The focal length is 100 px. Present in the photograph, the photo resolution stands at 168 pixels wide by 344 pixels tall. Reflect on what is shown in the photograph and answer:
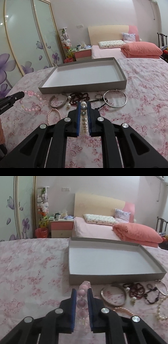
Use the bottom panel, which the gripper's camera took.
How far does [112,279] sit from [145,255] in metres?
0.254

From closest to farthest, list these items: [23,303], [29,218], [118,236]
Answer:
1. [23,303]
2. [118,236]
3. [29,218]

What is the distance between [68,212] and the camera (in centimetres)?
205.6

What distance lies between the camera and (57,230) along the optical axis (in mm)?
1918

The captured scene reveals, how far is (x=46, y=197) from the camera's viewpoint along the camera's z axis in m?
1.652

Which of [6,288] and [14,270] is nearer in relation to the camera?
[6,288]

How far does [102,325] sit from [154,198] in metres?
3.336

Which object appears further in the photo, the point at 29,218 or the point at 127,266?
the point at 29,218

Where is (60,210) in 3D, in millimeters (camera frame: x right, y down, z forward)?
(-508, -1101, 1996)

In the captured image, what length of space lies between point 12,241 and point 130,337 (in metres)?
0.545

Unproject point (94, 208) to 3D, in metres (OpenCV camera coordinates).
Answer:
(0.223, -1.134, 2.021)

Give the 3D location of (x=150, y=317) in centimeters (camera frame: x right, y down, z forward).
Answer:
(15.4, 12.9, 16.6)

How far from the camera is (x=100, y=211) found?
6.803 feet

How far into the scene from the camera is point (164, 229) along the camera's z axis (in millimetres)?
2085

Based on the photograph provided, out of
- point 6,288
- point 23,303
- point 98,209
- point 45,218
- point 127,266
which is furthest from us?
point 98,209

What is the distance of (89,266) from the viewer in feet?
0.963

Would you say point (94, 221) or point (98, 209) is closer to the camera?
point (94, 221)

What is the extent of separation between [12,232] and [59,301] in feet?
4.612

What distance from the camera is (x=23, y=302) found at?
0.172 meters

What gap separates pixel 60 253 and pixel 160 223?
282.9 cm

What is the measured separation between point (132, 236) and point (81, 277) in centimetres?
119.5

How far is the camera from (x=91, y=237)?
1.281 metres

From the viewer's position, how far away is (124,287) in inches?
9.39
